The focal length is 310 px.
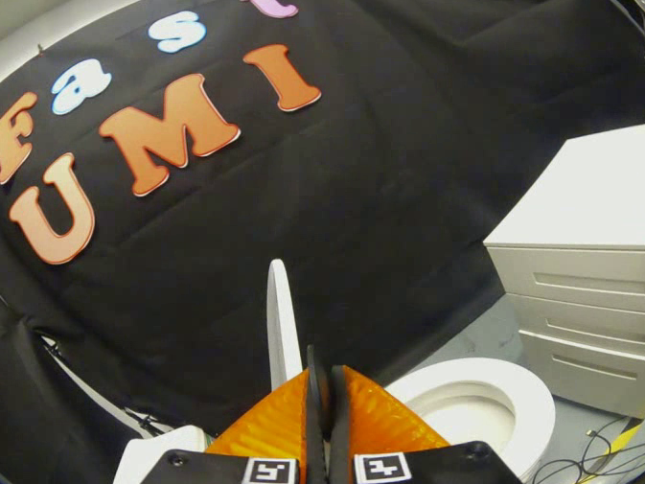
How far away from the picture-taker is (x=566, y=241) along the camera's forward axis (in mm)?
380

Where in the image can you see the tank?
[147, 459]

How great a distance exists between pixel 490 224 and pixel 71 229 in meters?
1.747

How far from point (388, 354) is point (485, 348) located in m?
0.459

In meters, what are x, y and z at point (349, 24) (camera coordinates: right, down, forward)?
(0.115, -1.098, 1.057)

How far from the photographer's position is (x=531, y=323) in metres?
0.571

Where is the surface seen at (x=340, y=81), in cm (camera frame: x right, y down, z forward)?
(7.1, -72.6, 109.2)

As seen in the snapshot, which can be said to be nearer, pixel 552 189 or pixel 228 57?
pixel 552 189

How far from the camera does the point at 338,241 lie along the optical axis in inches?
45.25

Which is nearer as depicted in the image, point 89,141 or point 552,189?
point 552,189

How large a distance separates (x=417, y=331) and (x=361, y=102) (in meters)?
1.165

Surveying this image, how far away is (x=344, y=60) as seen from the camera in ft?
3.571

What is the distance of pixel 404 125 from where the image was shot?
1175mm

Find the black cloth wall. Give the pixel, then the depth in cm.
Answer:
(391, 157), 118.9 cm

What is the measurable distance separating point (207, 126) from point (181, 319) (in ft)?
2.528

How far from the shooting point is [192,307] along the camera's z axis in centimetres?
100.7

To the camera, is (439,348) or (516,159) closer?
(516,159)

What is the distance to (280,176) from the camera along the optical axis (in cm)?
104.9

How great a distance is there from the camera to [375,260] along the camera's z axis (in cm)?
121.3
